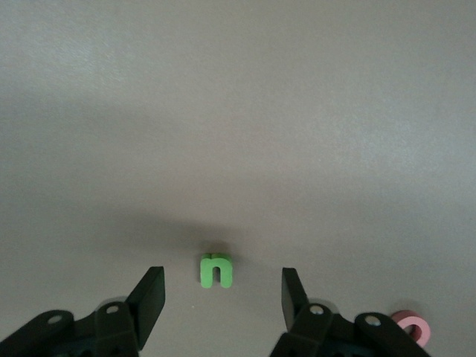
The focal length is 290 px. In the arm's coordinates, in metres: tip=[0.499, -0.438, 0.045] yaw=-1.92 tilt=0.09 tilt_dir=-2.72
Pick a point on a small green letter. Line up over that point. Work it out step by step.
Small green letter: pixel (216, 270)
Going straight down, the gripper lands at: (222, 259)
Error right in the image ≈ -0.005 m
Error up in the image ≈ -0.012 m
Image right, in the arm's axes = (cos(yaw), sin(yaw)) = (cos(-1.92), sin(-1.92)) = (-0.342, -0.940)
Image up, in the arm's axes = (-sin(yaw), cos(yaw)) = (0.940, -0.342)
Move = error right · image right + error up · image up = -0.005 · (-0.342, -0.940) + (-0.012) · (0.940, -0.342) = (-0.010, 0.009) m
Target = tip + move = (0.499, -0.438) + (-0.010, 0.009) = (0.489, -0.429) m
Distance to move = √((-0.010)² + 0.009²) = 0.013 m
Lined up to begin with (within 0.02 m)? 0.013 < 0.02, so yes
